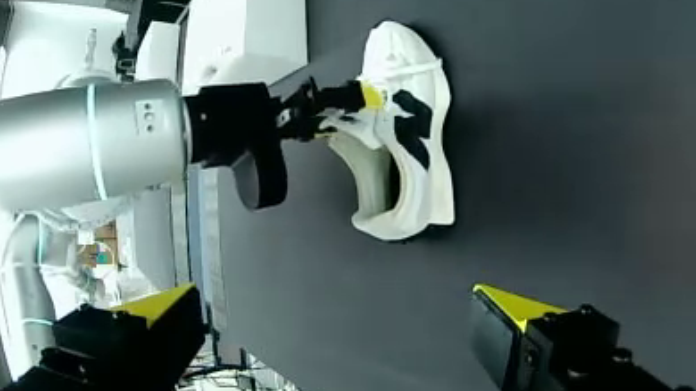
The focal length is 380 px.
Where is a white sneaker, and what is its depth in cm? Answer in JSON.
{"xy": [400, 131], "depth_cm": 42.7}
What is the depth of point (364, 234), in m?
0.574
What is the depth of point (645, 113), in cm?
27.1
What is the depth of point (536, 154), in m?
0.368
